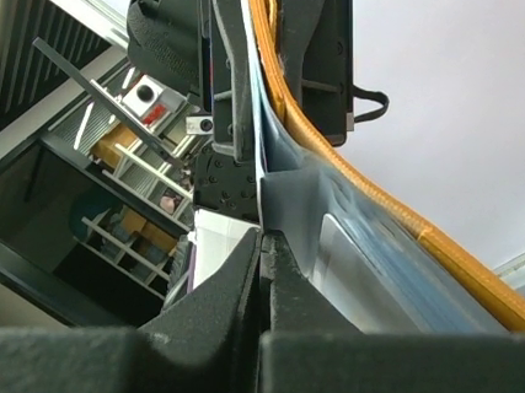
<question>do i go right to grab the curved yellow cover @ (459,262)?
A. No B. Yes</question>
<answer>B. Yes</answer>
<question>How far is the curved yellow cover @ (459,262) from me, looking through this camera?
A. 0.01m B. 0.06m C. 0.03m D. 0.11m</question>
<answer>D. 0.11m</answer>
